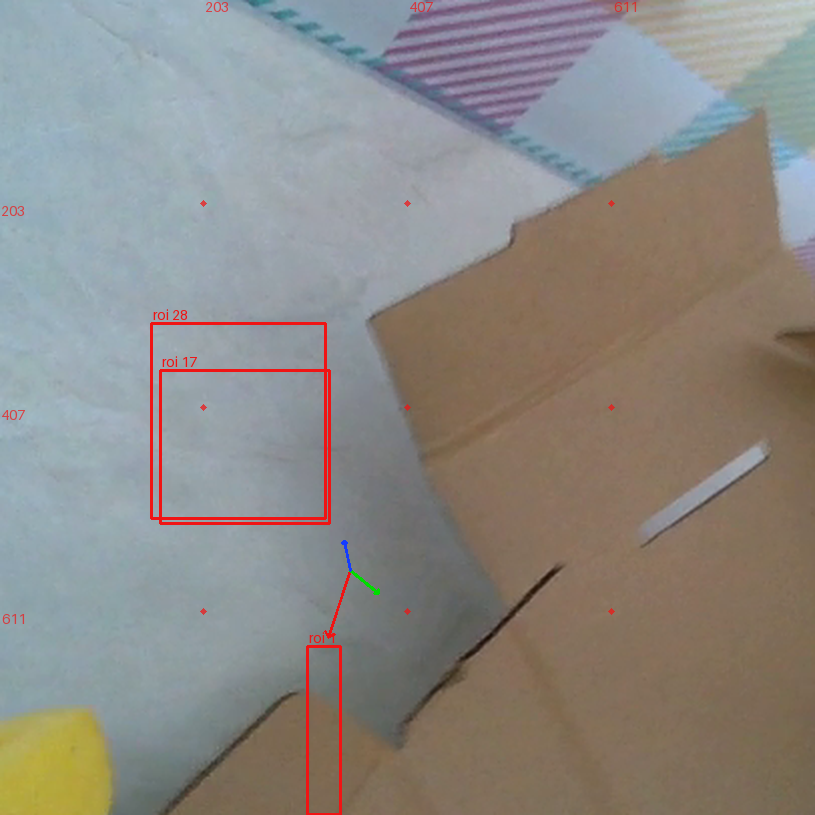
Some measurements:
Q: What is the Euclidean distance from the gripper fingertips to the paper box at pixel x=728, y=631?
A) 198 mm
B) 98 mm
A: A) 198 mm
